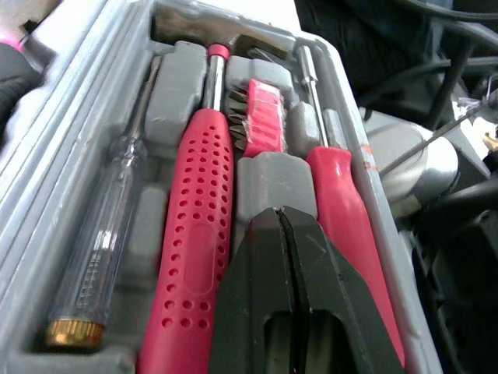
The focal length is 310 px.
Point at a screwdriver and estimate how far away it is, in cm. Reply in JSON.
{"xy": [343, 217], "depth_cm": 10.5}
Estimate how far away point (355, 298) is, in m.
0.060
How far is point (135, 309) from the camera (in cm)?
8.3
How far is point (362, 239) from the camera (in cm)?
10.0
